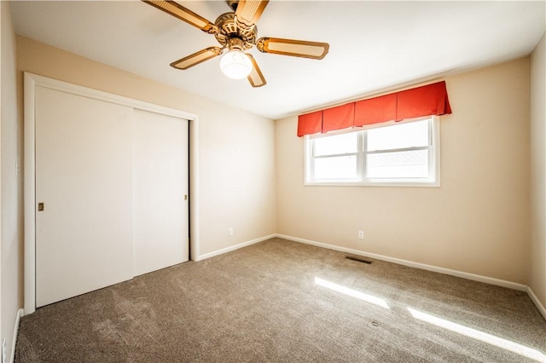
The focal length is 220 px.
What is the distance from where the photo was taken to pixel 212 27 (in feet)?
5.01

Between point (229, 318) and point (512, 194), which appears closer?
point (229, 318)

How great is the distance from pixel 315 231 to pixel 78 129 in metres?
3.70

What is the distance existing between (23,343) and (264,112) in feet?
13.1

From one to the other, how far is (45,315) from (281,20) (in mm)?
3319

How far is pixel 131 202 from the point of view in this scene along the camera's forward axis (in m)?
2.70

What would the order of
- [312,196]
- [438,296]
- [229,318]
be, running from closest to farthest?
[229,318] → [438,296] → [312,196]

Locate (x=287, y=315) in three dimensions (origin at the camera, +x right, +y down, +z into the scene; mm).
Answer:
(135, 1219, 1960)

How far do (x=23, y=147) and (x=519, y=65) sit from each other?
5.09 meters

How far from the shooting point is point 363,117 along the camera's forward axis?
337 cm

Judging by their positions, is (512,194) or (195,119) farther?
(195,119)

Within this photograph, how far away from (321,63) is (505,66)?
2.07m

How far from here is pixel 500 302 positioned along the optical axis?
215cm

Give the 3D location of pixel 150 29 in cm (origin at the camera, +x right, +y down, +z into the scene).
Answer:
(-107, -134, 189)

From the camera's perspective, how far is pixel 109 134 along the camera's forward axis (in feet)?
8.25

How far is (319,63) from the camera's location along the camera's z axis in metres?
2.45

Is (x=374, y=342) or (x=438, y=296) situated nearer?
(x=374, y=342)

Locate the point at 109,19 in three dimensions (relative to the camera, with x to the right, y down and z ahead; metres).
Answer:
(-1.35, -1.34, 1.78)

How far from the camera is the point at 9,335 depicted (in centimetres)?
145

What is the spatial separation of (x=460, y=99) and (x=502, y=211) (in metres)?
1.42

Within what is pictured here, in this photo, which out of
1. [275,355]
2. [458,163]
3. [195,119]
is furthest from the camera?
[195,119]

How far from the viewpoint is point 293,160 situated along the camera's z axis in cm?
442

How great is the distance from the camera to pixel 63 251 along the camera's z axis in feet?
7.25
